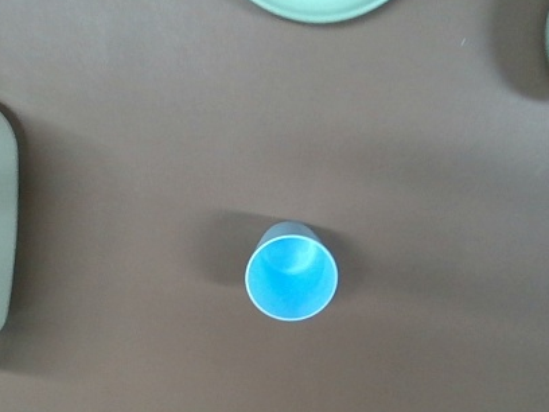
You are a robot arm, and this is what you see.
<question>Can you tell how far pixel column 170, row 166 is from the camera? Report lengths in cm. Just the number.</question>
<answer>49.5</answer>
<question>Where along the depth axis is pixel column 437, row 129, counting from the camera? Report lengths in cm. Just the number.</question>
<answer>49.0</answer>
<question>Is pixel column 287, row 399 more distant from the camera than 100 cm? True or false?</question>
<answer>false</answer>
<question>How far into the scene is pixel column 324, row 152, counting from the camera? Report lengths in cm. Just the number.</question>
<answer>49.4</answer>
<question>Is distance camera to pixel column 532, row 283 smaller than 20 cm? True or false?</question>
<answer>false</answer>
